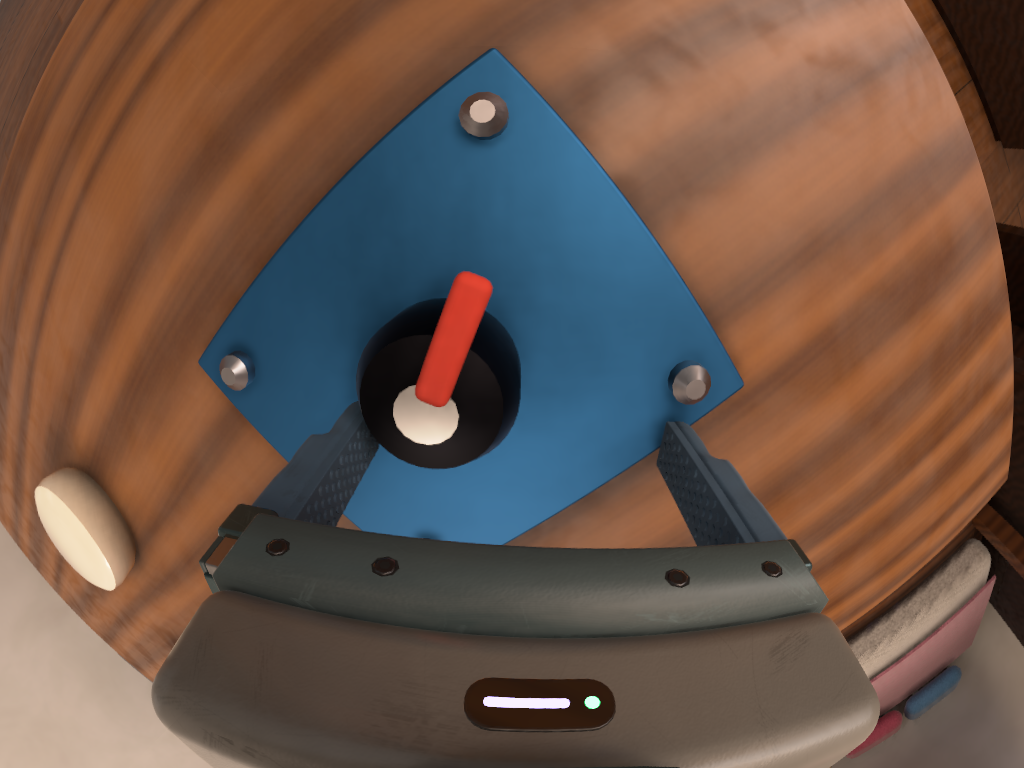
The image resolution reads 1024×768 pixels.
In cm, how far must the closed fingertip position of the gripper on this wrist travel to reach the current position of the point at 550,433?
1.2

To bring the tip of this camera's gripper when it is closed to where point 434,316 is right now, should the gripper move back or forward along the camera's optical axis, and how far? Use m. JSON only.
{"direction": "back", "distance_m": 0.035}

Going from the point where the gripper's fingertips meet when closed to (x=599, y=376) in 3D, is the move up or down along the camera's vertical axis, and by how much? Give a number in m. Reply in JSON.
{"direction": "up", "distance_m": 0.023}

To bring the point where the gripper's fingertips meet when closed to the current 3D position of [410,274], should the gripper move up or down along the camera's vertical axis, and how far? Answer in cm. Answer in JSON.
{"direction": "up", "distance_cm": 5.8}

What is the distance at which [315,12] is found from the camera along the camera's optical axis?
0.111m

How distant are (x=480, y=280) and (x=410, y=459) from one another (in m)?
0.066

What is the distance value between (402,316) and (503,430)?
48 millimetres

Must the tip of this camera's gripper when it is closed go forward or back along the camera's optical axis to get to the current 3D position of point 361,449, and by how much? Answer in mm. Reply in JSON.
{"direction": "back", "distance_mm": 20}

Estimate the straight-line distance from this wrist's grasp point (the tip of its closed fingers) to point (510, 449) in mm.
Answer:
11

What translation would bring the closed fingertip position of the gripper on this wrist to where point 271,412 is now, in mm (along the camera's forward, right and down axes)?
(5, -109, -7)

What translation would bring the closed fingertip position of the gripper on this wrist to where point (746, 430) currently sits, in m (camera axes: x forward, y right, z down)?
(0.011, 0.102, 0.001)

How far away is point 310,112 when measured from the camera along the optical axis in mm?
129

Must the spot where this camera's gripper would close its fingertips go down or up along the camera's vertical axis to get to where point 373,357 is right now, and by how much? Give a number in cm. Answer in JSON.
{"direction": "up", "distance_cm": 2.8}

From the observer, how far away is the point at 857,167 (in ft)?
0.414

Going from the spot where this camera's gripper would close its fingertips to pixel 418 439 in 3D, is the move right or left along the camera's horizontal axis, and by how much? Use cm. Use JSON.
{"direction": "left", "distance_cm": 3.2}

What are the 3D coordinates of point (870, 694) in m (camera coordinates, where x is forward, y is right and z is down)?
(0.036, 0.054, 0.047)

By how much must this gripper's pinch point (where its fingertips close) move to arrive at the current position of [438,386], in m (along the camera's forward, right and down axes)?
(-0.049, -0.023, -0.019)

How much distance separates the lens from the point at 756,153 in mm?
130

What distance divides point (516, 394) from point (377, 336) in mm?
48

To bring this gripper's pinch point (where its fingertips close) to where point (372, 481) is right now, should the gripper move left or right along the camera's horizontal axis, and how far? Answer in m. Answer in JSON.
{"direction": "left", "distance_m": 0.065}
